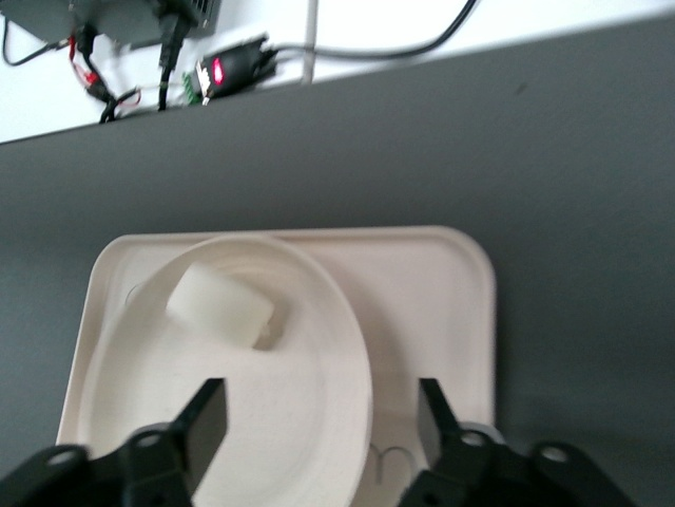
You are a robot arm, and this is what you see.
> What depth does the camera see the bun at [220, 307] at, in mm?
approx. 280mm
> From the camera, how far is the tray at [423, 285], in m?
approx. 0.242m
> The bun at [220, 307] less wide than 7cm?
yes
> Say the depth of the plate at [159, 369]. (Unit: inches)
approx. 11.8in
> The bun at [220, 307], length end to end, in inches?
approx. 2.8in
